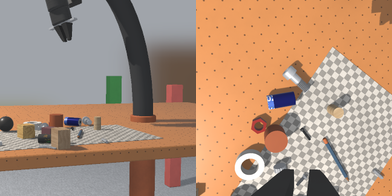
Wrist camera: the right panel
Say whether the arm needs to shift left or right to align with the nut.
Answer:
Left.
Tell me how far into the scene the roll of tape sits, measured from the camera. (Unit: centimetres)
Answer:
38.2 cm.
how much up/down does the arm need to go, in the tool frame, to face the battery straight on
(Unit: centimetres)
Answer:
Up: 0.2 cm.
